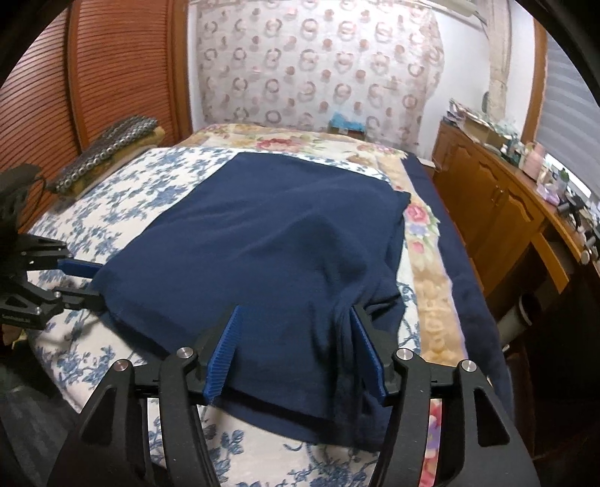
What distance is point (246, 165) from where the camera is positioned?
34.7 cm

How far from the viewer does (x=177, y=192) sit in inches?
12.33

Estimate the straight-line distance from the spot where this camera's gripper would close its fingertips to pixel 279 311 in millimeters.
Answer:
24

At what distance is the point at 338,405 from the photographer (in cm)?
11.0

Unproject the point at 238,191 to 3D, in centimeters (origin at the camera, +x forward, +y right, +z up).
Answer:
(29.0, -7.1, 7.5)

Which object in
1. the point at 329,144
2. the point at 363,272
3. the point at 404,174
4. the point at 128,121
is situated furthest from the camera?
the point at 329,144

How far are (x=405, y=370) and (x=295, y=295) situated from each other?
4.00 inches

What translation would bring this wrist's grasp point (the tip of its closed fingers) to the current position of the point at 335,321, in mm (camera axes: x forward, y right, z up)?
(8, 25, -9)

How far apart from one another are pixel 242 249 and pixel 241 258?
12 mm

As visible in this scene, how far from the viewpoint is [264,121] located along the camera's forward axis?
2004mm

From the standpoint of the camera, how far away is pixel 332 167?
333 mm

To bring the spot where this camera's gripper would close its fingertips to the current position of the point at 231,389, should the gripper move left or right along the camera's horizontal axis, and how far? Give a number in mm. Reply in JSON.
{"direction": "left", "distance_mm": 41}

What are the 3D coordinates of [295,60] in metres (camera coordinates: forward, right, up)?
(1.541, 0.021, 1.670)

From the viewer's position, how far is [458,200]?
53.91 inches

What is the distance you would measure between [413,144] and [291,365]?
90.04 inches

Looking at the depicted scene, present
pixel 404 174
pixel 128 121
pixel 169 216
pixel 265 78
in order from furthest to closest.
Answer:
pixel 265 78 > pixel 404 174 > pixel 128 121 > pixel 169 216

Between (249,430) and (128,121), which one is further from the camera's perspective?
(128,121)

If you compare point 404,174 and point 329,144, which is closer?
point 404,174

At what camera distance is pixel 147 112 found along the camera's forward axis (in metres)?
0.94

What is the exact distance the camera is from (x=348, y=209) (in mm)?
228

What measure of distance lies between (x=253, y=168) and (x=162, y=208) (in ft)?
0.49

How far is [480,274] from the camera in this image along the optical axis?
3.379ft

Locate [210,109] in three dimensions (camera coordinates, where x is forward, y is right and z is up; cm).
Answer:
(197.0, -85.1, 144.3)

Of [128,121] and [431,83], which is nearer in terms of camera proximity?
[128,121]

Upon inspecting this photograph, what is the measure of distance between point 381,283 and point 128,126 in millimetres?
613

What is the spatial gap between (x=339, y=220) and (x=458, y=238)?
76.1cm

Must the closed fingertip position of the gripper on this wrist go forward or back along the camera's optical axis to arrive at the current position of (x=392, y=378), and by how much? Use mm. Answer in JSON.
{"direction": "back", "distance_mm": 65}
